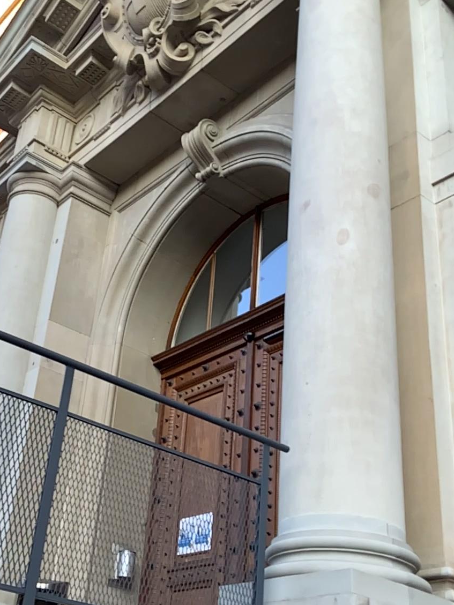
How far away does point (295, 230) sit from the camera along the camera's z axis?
15.4 feet

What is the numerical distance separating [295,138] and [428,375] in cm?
155

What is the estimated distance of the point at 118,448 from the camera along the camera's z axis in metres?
3.33

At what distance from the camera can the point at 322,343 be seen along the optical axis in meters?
4.27

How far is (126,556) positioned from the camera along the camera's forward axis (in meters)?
3.22

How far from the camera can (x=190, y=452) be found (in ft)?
11.7

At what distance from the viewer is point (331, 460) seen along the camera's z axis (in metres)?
3.96

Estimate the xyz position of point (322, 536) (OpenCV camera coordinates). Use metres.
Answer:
(0.42, 1.03, 3.77)

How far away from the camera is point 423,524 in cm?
415

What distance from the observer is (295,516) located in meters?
3.86

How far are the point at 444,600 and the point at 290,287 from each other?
1686 millimetres

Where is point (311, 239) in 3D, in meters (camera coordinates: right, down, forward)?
(0.45, -0.34, 4.61)

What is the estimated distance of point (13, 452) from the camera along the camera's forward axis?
3.00 meters

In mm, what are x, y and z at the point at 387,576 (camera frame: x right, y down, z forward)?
(674, 1154, 3615)
